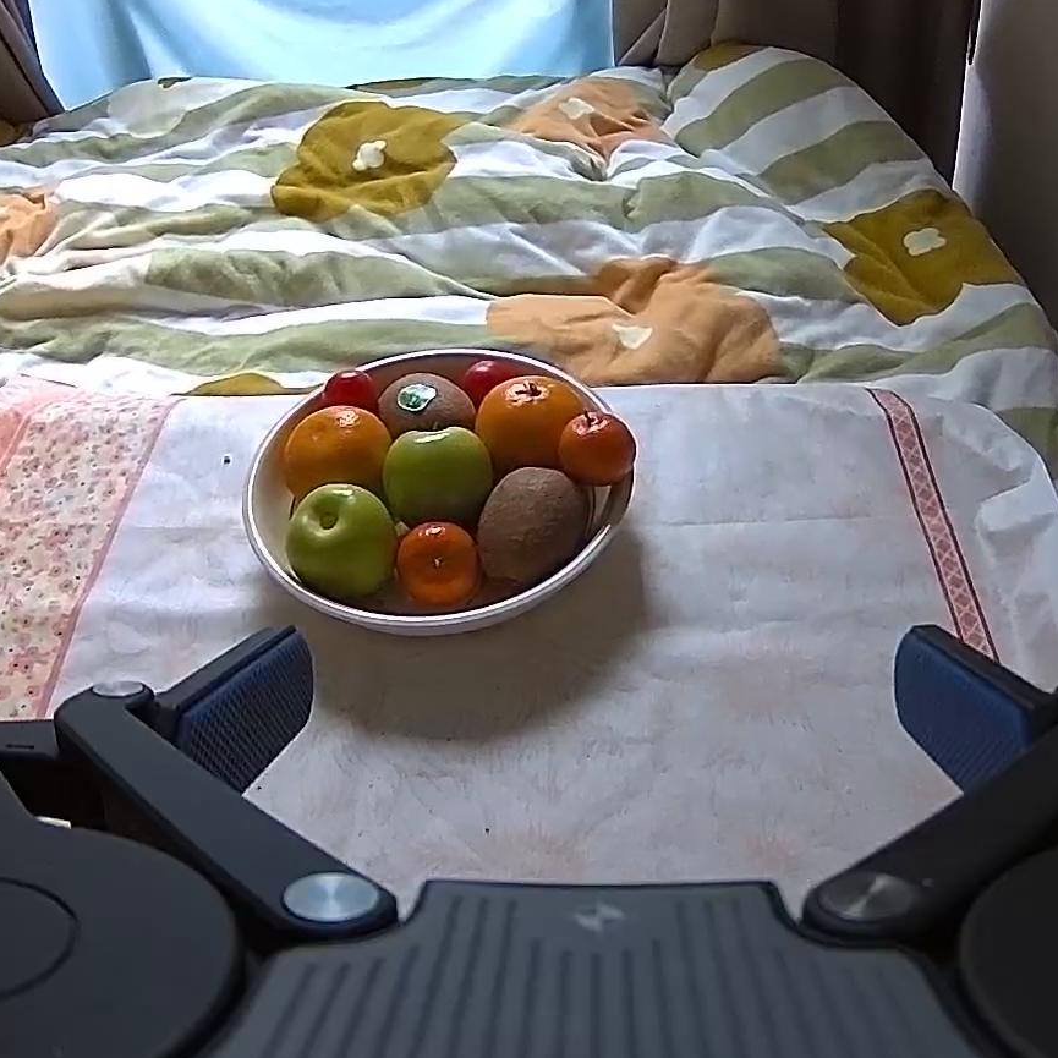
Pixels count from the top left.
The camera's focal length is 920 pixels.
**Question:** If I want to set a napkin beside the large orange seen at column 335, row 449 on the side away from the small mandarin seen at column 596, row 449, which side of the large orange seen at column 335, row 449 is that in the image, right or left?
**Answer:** left

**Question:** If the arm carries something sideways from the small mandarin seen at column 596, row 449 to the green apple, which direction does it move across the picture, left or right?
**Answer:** left

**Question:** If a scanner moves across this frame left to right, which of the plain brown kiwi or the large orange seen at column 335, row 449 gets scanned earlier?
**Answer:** the large orange

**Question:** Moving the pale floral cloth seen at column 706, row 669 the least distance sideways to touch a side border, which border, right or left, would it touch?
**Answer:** right

